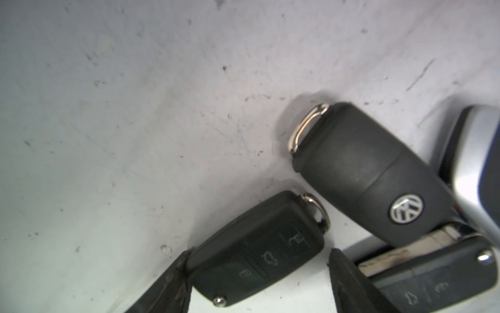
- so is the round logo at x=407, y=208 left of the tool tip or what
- No
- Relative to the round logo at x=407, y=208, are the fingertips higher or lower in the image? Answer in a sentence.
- In the image, the fingertips appear lower than the round logo at x=407, y=208.
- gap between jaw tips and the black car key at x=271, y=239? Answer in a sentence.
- The Euclidean distance from the gripper fingertips to the black car key at x=271, y=239 is 0.030 m.
